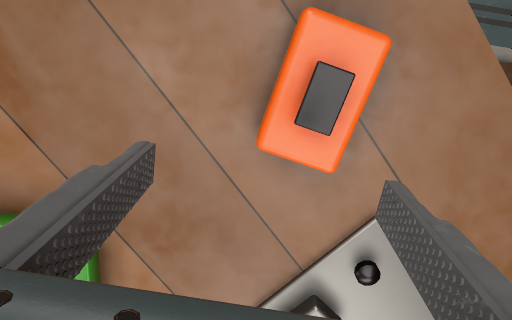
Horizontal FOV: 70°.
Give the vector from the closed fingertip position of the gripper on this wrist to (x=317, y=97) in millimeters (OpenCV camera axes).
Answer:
(44, -63, 91)

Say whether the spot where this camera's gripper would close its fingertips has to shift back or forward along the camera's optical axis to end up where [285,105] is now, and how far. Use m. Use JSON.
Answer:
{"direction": "forward", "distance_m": 0.111}

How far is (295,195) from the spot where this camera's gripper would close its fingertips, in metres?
0.18

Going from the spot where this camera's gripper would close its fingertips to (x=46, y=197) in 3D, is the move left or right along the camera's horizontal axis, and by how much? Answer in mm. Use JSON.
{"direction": "left", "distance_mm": 79}

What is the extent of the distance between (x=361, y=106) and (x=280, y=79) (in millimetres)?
74

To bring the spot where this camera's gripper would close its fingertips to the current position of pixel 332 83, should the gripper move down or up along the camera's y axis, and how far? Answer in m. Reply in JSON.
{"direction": "up", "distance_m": 0.073}

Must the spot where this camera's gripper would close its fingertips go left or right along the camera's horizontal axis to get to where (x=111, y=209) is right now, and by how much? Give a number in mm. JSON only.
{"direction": "left", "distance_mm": 66}

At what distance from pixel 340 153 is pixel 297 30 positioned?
4.46 inches

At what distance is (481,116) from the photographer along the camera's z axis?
0.35m

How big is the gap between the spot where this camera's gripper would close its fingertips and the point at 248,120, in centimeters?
15.9

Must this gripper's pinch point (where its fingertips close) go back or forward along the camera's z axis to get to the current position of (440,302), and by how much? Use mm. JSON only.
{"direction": "back", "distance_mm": 75}

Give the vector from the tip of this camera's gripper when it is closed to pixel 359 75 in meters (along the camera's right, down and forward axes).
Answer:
(0.081, -0.083, 0.101)

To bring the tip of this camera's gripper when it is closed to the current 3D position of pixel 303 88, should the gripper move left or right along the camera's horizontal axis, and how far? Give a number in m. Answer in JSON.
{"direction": "right", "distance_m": 0.034}

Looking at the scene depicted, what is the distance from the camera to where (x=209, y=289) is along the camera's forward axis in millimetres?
421

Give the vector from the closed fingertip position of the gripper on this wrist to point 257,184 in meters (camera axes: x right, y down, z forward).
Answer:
(-0.005, 0.014, 0.171)

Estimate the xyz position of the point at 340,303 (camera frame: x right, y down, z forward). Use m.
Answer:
(0.095, 0.161, 0.412)

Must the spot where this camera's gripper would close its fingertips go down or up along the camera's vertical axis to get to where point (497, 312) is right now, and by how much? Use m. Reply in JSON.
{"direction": "down", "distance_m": 0.032}

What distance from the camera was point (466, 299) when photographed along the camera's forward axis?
118mm

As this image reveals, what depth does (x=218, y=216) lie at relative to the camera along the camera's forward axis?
1.286 feet

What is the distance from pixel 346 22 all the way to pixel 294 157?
0.12 metres
